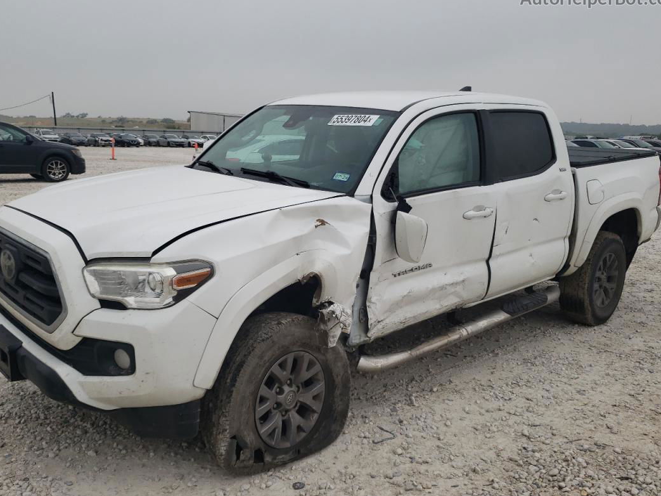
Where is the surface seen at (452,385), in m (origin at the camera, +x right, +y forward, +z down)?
(0.85, 4.29, 0.95)

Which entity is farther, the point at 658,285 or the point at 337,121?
the point at 658,285

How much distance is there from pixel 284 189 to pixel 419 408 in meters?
1.66

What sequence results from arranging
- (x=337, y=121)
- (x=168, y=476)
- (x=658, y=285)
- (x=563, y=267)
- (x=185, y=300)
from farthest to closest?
(x=658, y=285) > (x=563, y=267) > (x=337, y=121) > (x=168, y=476) > (x=185, y=300)

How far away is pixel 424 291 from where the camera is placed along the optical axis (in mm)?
3723

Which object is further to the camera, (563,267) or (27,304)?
(563,267)

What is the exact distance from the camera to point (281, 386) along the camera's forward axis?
10.1 ft

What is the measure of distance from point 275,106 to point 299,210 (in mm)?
1708

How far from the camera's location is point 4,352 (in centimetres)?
299

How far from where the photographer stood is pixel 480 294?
13.6 feet

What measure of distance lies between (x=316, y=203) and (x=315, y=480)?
1.39m

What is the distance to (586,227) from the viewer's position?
499 centimetres

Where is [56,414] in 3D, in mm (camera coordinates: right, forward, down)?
(-1603, 3579, 972)

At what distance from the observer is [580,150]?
6.06 m

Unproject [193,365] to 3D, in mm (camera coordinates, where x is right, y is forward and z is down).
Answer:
(-591, 2655, 504)

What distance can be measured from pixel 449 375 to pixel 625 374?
1329 millimetres

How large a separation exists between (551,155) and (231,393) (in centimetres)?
318

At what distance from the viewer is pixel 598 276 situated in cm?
547

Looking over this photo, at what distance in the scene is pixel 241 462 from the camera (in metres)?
2.96

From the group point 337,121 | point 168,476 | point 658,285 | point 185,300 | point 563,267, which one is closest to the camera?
point 185,300

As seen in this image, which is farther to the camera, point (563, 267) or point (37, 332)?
point (563, 267)

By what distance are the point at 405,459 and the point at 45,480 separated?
1.83 meters

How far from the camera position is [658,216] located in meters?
5.96
